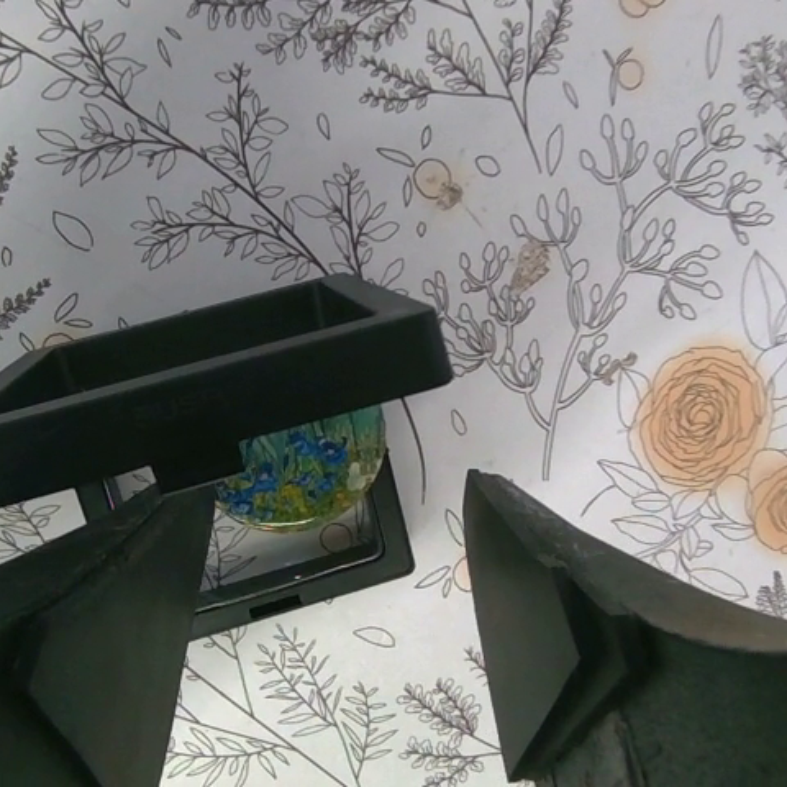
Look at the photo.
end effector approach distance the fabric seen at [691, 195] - 0.07 meters
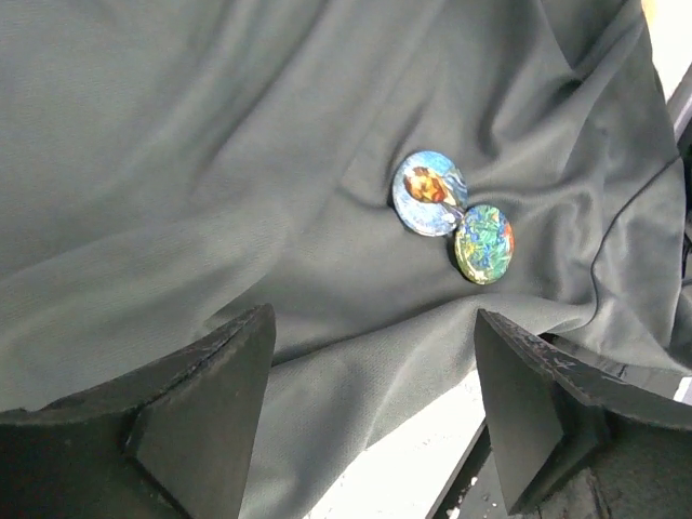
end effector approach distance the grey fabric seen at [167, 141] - 0.08 meters
